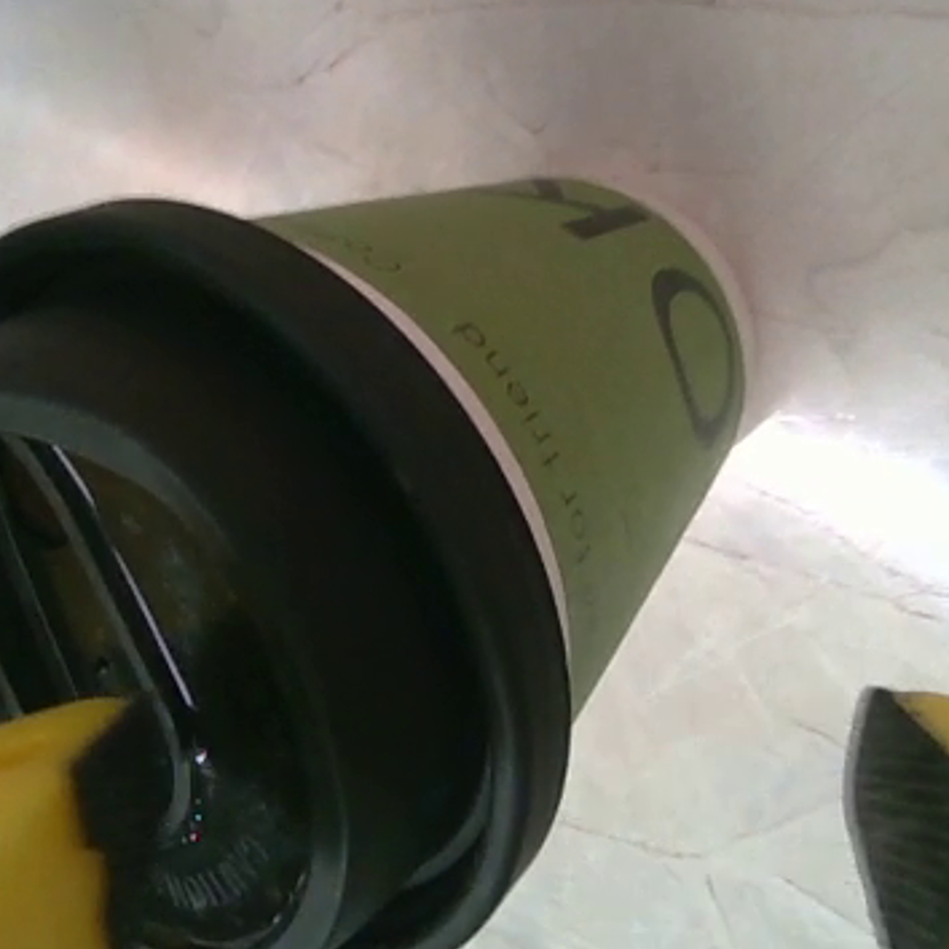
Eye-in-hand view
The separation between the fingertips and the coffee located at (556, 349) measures 0.042 m.
